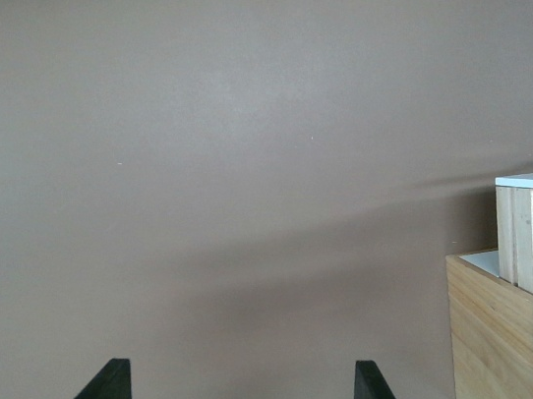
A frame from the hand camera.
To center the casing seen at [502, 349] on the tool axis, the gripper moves 28.9 cm to the right and 11.2 cm down.
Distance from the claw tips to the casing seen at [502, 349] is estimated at 41.6 cm.
